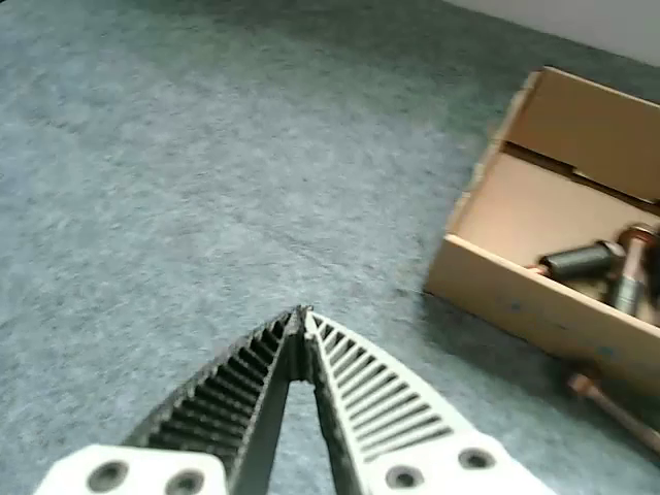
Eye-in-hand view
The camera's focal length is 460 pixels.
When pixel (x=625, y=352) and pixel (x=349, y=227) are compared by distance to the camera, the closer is pixel (x=625, y=352).
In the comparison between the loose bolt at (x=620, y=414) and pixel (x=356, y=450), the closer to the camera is pixel (x=356, y=450).
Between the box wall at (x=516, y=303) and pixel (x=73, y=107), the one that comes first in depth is the box wall at (x=516, y=303).
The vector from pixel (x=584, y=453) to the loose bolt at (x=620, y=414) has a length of 3 centimetres.
